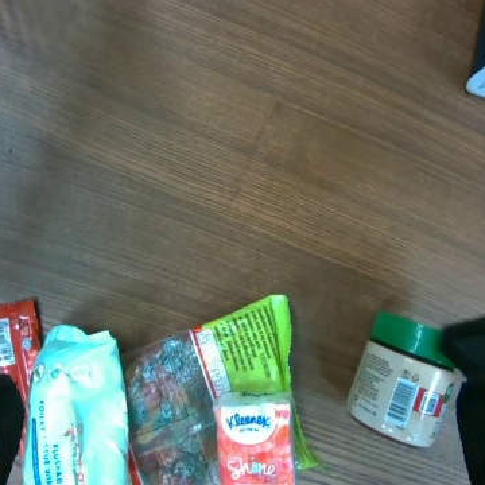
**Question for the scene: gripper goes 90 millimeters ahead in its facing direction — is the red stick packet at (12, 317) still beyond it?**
yes

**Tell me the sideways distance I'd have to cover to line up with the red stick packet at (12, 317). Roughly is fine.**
6 inches to the left

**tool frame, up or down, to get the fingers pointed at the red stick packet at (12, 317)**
down

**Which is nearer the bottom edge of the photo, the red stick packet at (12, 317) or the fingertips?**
the fingertips

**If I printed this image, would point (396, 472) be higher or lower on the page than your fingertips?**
lower

